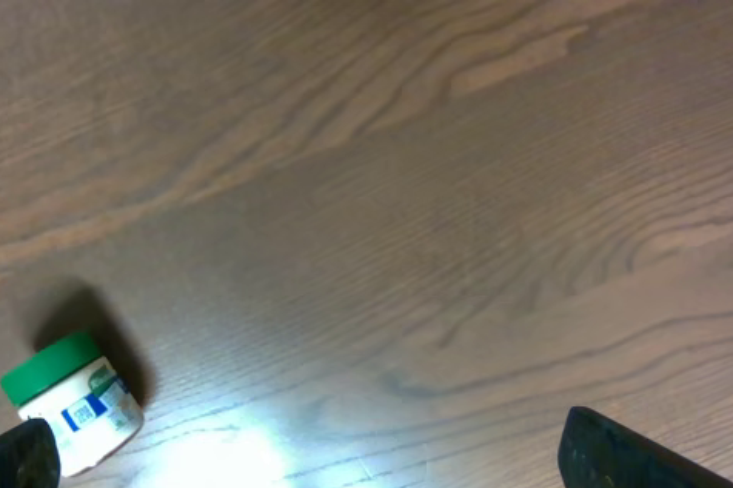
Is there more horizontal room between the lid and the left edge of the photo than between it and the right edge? no
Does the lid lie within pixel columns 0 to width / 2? yes
